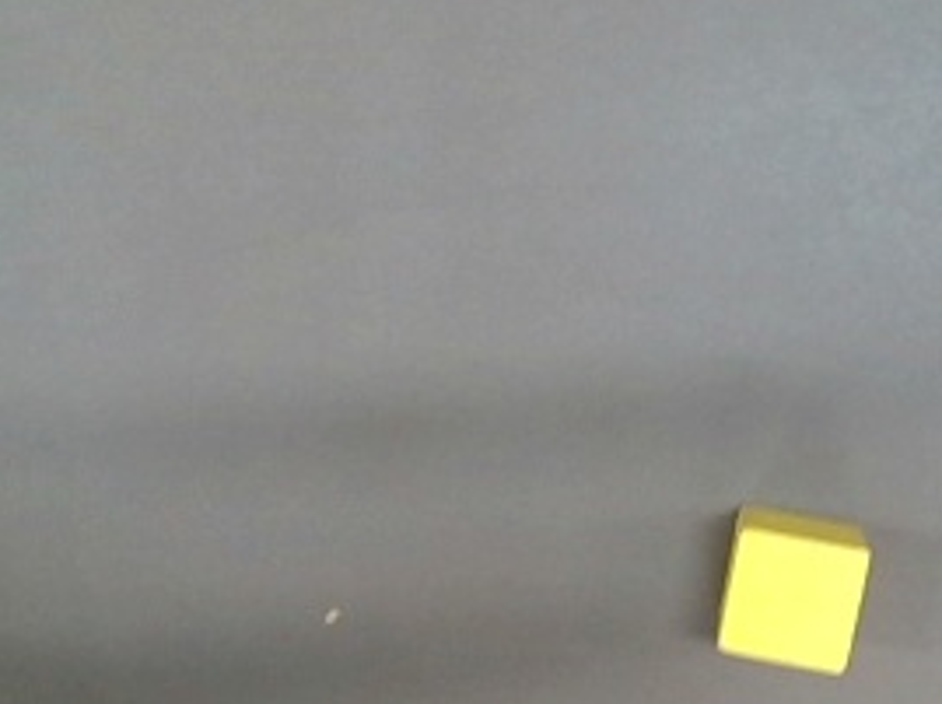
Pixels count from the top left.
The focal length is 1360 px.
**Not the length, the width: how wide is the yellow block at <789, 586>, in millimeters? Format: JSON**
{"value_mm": 52}

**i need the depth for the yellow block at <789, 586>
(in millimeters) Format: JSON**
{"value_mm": 518}

